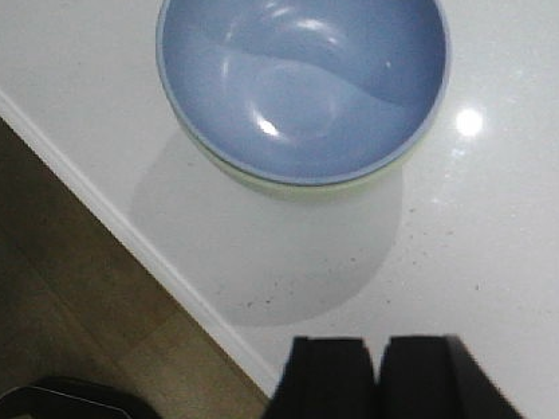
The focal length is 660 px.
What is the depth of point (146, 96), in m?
0.37
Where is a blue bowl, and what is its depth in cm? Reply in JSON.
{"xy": [303, 38], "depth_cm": 36.1}
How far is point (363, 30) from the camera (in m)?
0.36
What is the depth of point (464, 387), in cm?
9.3
